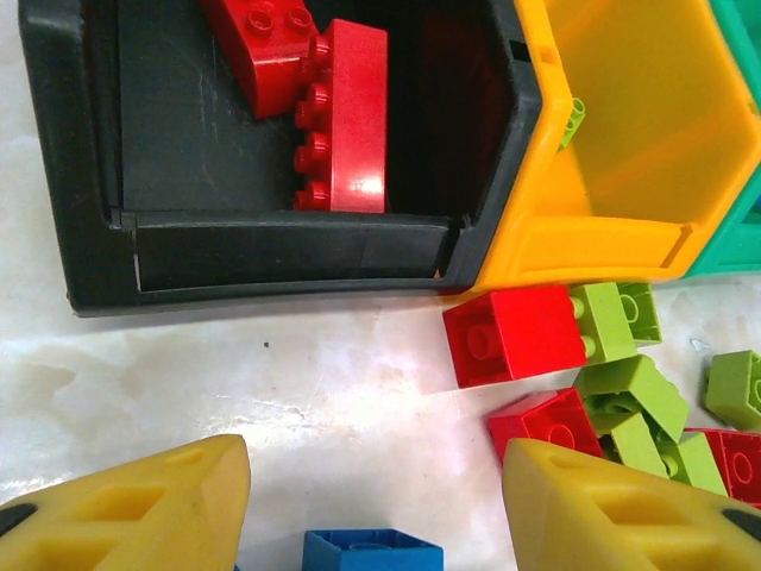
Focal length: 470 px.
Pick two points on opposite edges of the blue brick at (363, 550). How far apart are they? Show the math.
True size ≈ 4.3 cm
Endpoints: (303, 550), (442, 550)
Size in the image = 442 - 303 = 139 px
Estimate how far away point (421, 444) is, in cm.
17.3
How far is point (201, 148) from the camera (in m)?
0.167
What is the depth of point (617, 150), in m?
0.232
